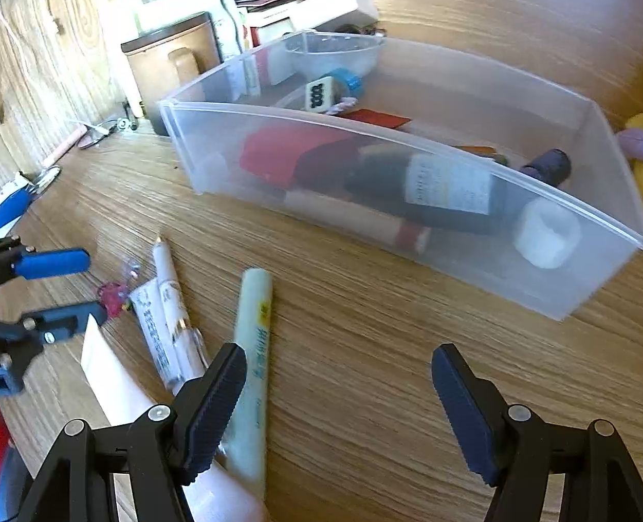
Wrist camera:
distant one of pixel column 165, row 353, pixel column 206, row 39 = pixel column 206, row 39
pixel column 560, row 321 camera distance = 5.2 in
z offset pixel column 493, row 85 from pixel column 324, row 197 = 1.1 in
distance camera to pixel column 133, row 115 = 13.1 in
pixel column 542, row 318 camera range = 5.3 in
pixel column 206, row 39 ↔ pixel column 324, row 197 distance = 8.4 in
